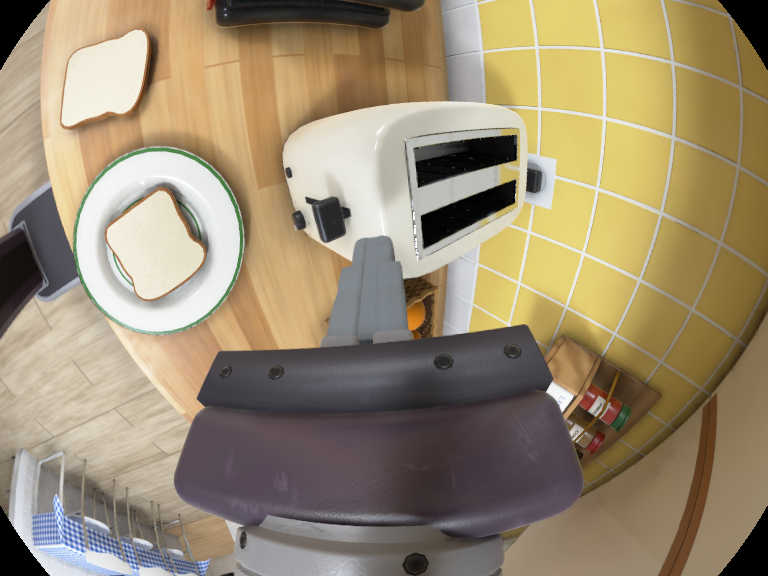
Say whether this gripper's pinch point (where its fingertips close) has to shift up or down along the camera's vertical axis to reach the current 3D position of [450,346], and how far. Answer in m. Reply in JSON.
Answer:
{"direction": "down", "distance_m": 0.032}

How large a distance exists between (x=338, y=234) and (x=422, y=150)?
151mm

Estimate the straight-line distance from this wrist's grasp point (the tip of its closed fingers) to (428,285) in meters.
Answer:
0.337

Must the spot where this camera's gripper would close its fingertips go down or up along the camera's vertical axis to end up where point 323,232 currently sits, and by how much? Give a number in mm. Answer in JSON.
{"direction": "up", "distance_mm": 25}

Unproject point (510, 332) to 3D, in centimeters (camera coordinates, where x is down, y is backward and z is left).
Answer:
(1.2, -6.4, -3.3)

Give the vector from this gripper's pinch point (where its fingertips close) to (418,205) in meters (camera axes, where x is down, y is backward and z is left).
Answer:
(-0.048, -0.051, -0.032)

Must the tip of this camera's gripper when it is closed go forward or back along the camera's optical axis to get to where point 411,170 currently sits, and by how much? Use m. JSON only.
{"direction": "forward", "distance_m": 0.032}

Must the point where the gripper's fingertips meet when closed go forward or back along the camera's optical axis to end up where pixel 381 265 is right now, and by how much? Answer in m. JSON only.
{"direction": "back", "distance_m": 0.036}

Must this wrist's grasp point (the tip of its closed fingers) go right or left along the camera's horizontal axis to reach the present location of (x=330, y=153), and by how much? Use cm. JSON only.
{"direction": "left", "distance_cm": 3.8}

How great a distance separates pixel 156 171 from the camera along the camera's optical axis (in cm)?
19.1

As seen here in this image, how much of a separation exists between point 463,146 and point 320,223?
23.1 centimetres

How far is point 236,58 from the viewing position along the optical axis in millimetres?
192

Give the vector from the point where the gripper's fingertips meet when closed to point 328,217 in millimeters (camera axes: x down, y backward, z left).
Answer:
(-36, -40, 38)

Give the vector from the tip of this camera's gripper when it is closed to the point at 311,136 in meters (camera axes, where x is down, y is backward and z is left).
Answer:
(-0.125, -0.062, 0.064)

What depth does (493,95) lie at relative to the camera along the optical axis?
32.4 centimetres

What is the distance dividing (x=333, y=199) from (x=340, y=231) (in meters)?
0.027

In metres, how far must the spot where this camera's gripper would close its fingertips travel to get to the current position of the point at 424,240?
0.103

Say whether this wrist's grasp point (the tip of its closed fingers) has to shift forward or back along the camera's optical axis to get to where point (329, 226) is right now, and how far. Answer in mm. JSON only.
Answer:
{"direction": "forward", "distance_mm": 44}

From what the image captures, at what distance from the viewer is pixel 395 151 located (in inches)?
6.71

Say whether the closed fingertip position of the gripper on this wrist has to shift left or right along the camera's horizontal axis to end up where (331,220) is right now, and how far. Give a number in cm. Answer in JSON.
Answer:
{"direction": "left", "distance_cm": 3.6}
